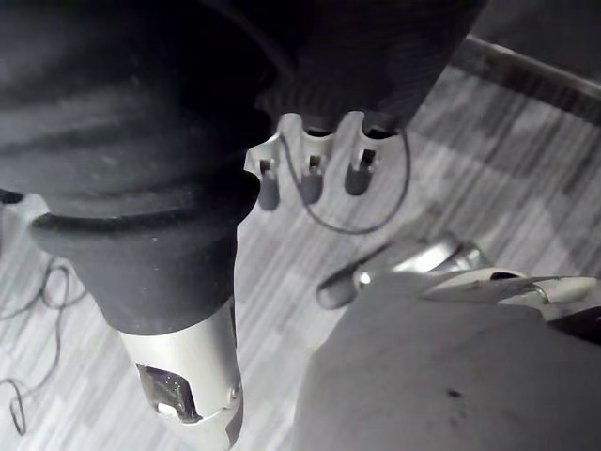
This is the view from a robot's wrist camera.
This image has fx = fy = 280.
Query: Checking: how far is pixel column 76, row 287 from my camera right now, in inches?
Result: Roughly 30 inches from the viewpoint.
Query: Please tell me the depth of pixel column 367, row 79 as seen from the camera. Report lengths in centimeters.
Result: The depth is 7 centimeters.
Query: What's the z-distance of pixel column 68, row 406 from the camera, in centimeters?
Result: About 74 centimeters from the camera.
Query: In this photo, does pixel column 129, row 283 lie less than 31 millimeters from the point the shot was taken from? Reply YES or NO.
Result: NO.
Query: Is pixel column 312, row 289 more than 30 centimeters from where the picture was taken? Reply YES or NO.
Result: YES.
